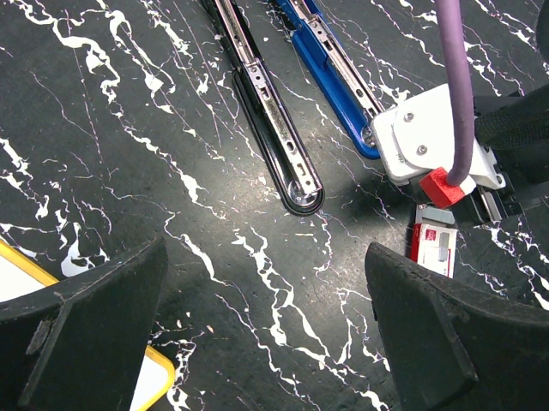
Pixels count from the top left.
<question>Depth to the spot at pixel <197, 38>, please. A rough figure will do. Tell me briefly.</question>
<answer>About 337 millimetres.</answer>
<question>Does the spot at pixel <391, 234> sit beyond the 200 millimetres mark from the camera?</question>
<answer>Yes.</answer>
<question>If I'm looking through this camera, how far away is the spot at pixel <433, 96>? A rough figure will do. Tell me briefly.</question>
<answer>Roughly 177 millimetres from the viewpoint.</answer>
<question>Depth comparison between the spot at pixel <352, 50> and the spot at pixel <469, 80>: which is farther? Answer in a sentence.</question>
<answer>The spot at pixel <352, 50>, it's more distant.</answer>
<question>Camera-to-spot at pixel <138, 42> range? A rough figure will do. Tell me briefly.</question>
<answer>332 millimetres from the camera.</answer>
<question>Guess how far the spot at pixel <119, 149> is from the lens. A rough figure will do. Answer in a sentence.</question>
<answer>The spot at pixel <119, 149> sits about 319 millimetres away.</answer>
